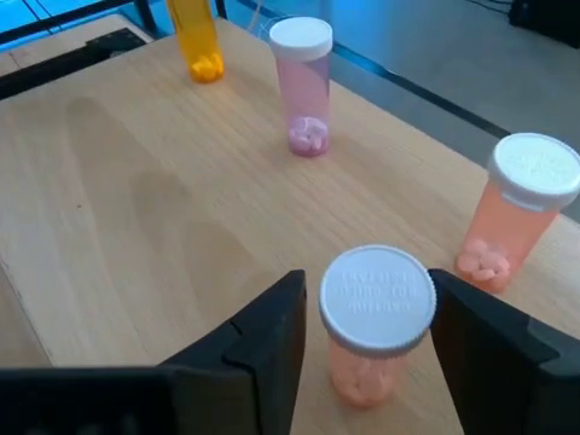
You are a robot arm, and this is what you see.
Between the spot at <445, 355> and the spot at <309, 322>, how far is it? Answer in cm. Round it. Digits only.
7
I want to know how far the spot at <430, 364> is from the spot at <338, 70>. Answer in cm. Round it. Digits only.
206
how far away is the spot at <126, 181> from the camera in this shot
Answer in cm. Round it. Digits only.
21
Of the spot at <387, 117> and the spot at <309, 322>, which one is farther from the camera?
spot at <387, 117>
